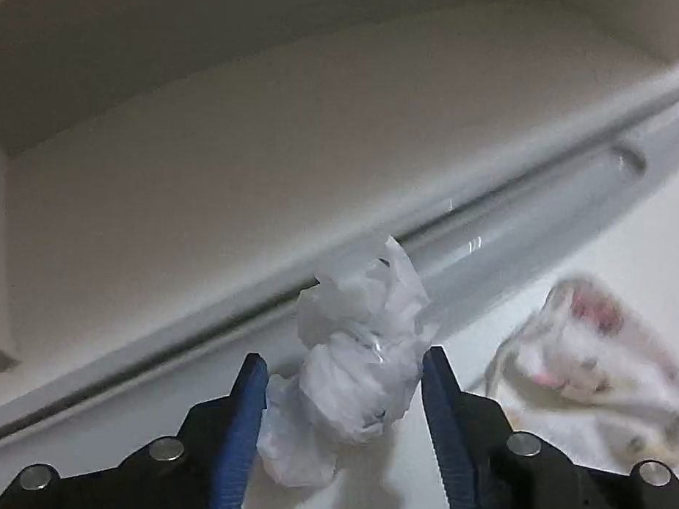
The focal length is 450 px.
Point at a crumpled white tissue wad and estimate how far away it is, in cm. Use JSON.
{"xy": [353, 369], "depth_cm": 10.6}
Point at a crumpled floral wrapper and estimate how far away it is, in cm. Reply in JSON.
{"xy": [595, 384], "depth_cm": 14.3}
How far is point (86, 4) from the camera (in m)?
0.184
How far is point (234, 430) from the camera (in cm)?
8.7
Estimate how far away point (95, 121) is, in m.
0.228
